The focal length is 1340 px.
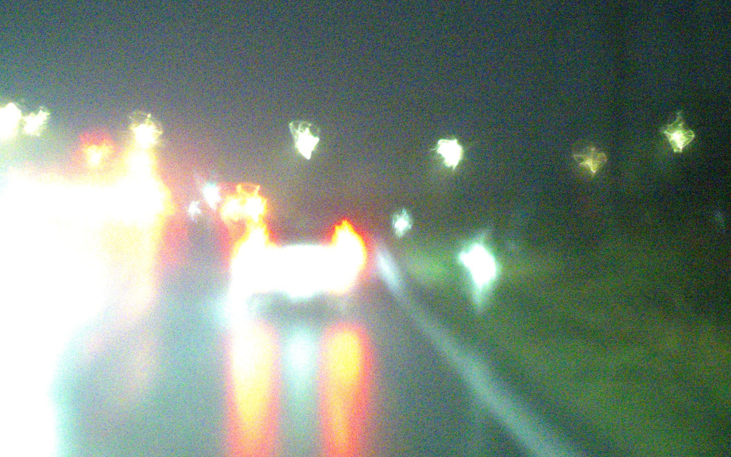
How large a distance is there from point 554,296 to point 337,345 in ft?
29.3

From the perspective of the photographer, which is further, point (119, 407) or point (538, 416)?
point (119, 407)

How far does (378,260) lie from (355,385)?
169 centimetres

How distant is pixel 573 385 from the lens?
12.4 meters

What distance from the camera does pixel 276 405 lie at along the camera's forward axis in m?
17.9

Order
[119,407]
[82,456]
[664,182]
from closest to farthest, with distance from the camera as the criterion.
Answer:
[82,456]
[119,407]
[664,182]

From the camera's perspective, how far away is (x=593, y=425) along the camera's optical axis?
10143 millimetres

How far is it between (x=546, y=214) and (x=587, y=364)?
109 ft

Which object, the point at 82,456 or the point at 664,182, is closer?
the point at 82,456

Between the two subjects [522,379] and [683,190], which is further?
[683,190]

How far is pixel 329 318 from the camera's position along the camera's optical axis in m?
18.0

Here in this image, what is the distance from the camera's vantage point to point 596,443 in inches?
375

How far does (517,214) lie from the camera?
47.2 meters

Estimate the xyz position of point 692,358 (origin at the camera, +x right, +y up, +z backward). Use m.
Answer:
(3.53, -1.40, -14.52)

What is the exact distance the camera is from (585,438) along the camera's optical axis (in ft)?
31.6

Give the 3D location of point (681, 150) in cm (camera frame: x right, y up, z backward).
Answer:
(823, 200, -3490)

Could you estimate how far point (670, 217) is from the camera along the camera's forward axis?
33245mm

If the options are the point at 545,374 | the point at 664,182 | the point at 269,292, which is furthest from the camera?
the point at 664,182

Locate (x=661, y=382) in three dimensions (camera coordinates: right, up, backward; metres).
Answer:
(2.77, -1.43, -12.55)

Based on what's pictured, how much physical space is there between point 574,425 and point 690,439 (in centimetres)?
97

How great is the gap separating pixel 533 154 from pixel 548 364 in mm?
34968

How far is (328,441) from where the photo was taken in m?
17.8

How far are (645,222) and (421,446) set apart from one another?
89.6 ft
